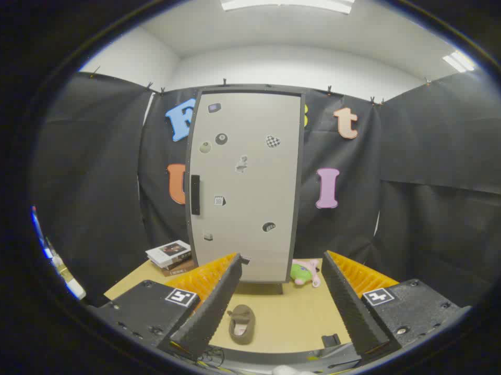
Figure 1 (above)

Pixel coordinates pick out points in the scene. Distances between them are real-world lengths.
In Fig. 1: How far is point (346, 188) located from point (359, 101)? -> Approx. 85 cm
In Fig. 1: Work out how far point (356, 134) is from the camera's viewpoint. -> Approx. 100 cm
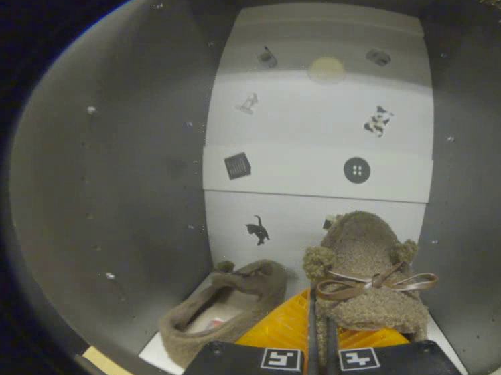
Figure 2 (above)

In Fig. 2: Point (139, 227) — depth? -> Approx. 21 cm
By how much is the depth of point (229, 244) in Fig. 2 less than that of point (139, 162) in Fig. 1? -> 78 cm
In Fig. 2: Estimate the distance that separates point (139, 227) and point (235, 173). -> Approx. 16 cm
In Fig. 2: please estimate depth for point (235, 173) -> Approx. 31 cm
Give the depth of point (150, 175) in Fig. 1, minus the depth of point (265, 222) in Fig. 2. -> 83 cm
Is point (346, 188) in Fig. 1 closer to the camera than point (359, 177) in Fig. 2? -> No
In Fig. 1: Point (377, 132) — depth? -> Approx. 92 cm
